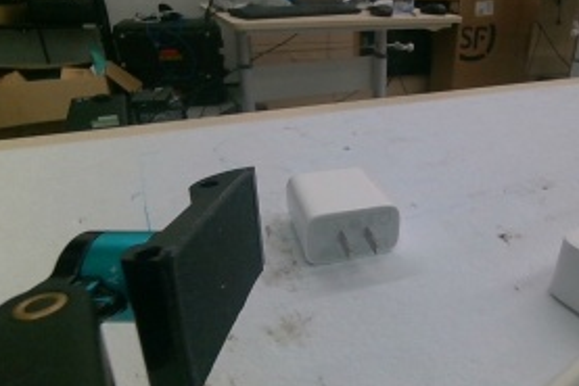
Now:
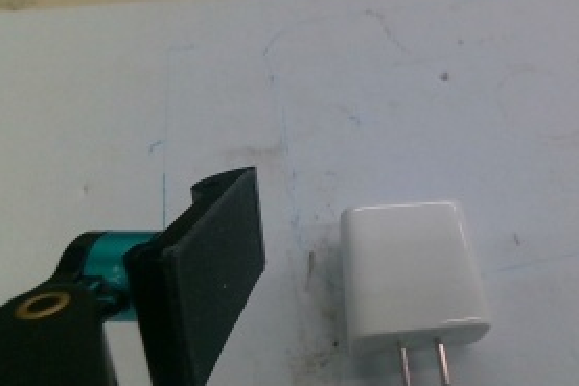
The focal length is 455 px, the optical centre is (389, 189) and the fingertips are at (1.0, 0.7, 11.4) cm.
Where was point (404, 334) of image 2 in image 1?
[342, 218]
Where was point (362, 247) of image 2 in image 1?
[305, 187]
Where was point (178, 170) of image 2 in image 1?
[157, 203]
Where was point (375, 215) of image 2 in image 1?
[310, 176]
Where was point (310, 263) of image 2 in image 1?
[267, 231]
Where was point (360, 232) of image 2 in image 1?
[301, 183]
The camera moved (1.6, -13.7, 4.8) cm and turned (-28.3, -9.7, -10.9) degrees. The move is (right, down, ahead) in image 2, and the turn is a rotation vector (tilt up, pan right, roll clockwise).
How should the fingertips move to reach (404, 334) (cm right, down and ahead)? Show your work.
Same point in image 1: (342, 218)
Lens distortion: small
With the camera's turn undone = (342, 218) rotated by (28.3, 9.7, 10.9) degrees = (438, -22)
Disparity in y = -22 - 334 = -356 px
Pixels from centre = -22 - 189 = -211 px
Depth = (focal length * move down - pixels from centre * move ahead) / disparity = (455 * (-13.7) - (-211) * 4.8) / (-356) = (-6233.5 - (-1012.8)) / (-356) = -5220.7 / (-356) = 14.7 cm
Right of the camera = (x - centre x) * depth / focal length = (404 - 389) * 14.7 / 455 = 0.5 cm
Down from the camera = (y - centre y) * depth / focal length = (334 - 189) * 14.7 / 455 = 4.7 cm
Offset = (right, down, depth) - fingertips = (0.5, 4.7, 14.7) - (1.0, 0.7, 11.4) = (-0.5, 4.0, 3.3) cm
Would the fingertips close on that exact spot? no
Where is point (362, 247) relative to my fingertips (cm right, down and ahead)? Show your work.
Same point in image 1: (305, 187)
Lens distortion: small
With the camera's turn undone = (305, 187) rotated by (28.3, 9.7, 10.9) degrees = (404, -67)
Disparity in y = -67 - 247 = -314 px
Pixels from centre = -67 - 189 = -256 px
Depth = (focal length * move down - pixels from centre * move ahead) / disparity = (455 * (-13.7) - (-256) * 4.8) / (-314) = (-6233.5 - (-1228.8)) / (-314) = -5004.7 / (-314) = 15.9 cm
Right of the camera = (x - centre x) * depth / focal length = (362 - 389) * 15.9 / 455 = -0.9 cm
Down from the camera = (y - centre y) * depth / focal length = (247 - 189) * 15.9 / 455 = 2.0 cm
Offset = (right, down, depth) - fingertips = (-0.9, 2.0, 15.9) - (1.0, 0.7, 11.4) = (-1.9, 1.3, 4.5) cm
Would the fingertips close on that exact spot? no
